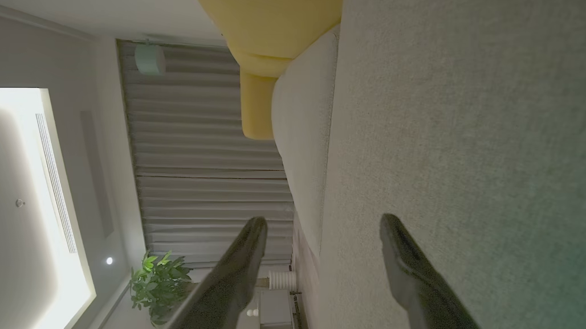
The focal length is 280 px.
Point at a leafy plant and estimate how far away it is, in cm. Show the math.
Location: (161, 280)
Endpoints: (138, 308), (179, 257)
Size in pixels = sqrt((179 - 138)^2 + (308 - 257)^2) = 65 px
Real size ≈ 71.7 cm
Depth = focal length * real size / size in pixels = 280 * 71.7 / 65 = 308.9 cm
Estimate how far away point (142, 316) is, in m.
3.144
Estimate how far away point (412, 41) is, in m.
0.169
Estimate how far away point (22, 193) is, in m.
2.237
